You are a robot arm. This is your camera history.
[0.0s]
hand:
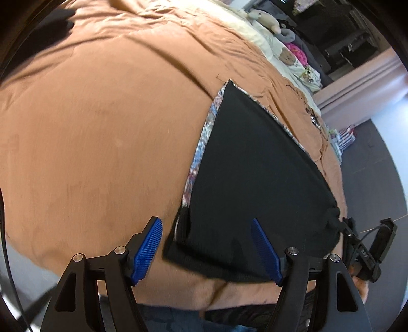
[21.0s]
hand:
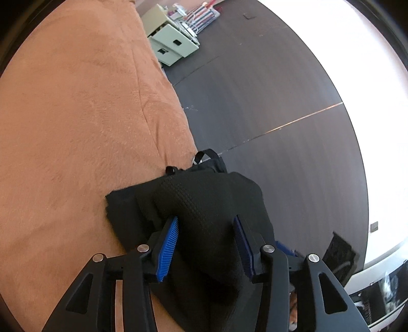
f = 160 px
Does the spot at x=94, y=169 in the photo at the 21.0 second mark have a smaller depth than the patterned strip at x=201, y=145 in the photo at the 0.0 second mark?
Yes
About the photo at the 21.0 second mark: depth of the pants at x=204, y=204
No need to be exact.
0.12 m
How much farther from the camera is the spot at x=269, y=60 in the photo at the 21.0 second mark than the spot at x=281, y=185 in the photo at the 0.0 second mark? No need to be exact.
0.54 m
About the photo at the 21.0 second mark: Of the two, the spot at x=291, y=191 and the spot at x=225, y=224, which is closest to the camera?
The spot at x=225, y=224
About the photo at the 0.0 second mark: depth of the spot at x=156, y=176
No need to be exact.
0.14 m
